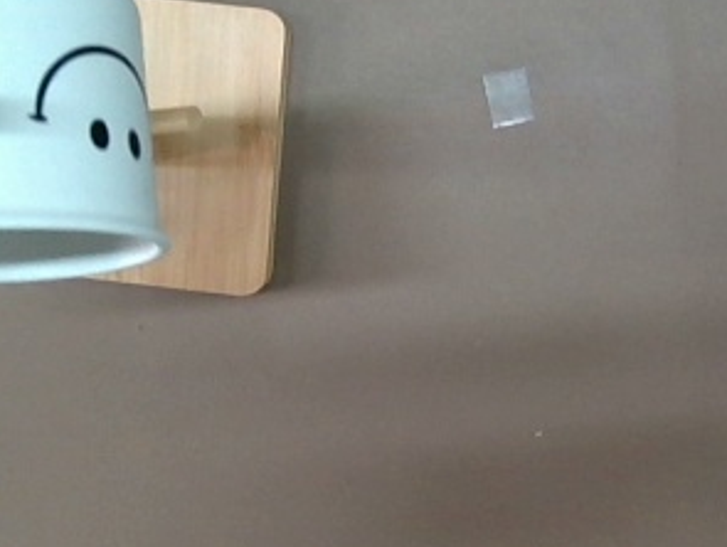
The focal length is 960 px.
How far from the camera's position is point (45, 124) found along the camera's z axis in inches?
11.24

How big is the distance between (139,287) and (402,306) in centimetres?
15.4

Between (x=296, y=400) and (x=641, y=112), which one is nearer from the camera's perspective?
(x=641, y=112)

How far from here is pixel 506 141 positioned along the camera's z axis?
1.755 ft

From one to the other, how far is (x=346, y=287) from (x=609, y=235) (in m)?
0.154

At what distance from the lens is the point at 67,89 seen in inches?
11.49

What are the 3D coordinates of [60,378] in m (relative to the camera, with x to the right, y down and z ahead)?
(-0.175, 0.062, 0.601)

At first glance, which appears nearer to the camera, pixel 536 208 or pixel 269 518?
pixel 536 208

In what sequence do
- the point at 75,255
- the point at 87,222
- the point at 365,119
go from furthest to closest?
the point at 365,119 → the point at 75,255 → the point at 87,222

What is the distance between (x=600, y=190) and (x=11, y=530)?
16.05 inches

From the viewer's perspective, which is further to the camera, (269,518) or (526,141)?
(269,518)

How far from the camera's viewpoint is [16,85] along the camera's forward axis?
0.930 feet

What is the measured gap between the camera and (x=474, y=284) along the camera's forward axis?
54.7cm

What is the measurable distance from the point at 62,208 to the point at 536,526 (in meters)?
0.369

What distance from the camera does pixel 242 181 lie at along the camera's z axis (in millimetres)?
557

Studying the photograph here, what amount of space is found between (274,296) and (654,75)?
250 mm

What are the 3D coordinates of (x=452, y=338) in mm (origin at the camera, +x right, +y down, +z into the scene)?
(52, 38, 553)

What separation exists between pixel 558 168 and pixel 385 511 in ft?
0.741

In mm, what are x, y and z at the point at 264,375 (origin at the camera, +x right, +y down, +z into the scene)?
(-55, 60, 577)

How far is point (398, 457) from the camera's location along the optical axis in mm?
567

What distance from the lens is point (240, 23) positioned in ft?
1.799

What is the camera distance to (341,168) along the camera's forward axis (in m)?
0.555

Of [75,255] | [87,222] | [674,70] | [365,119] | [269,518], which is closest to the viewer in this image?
[87,222]
